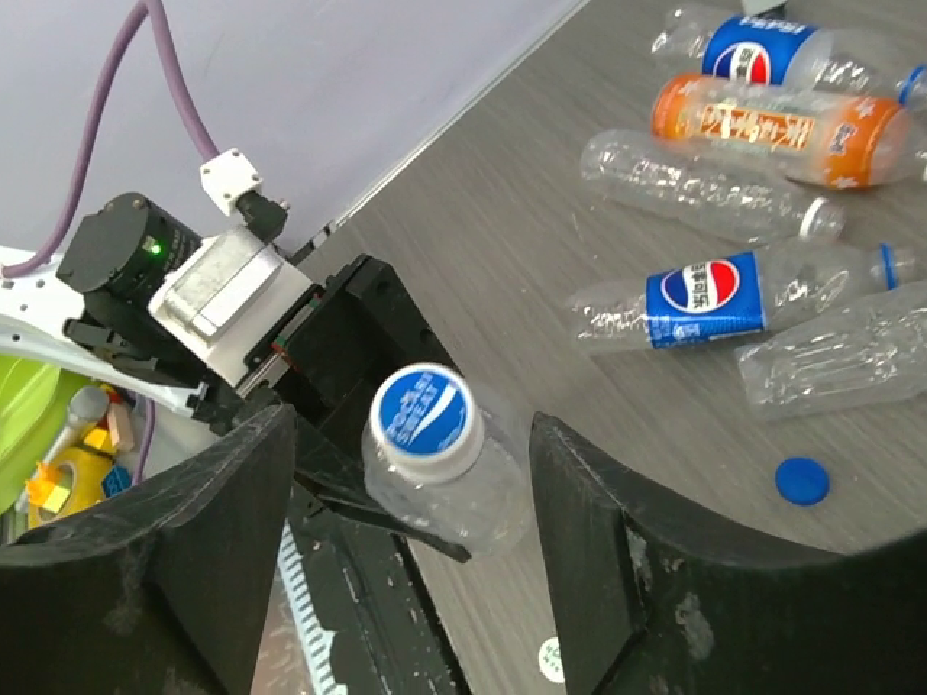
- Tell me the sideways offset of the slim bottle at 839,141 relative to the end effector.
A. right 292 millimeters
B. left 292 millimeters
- A
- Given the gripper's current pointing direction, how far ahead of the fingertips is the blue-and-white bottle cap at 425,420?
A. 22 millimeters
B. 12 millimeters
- B
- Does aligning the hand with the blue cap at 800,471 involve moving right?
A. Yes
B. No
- A
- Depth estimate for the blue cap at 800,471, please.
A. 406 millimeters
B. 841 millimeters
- A
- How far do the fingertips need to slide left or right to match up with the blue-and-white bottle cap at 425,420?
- Right 4 millimeters
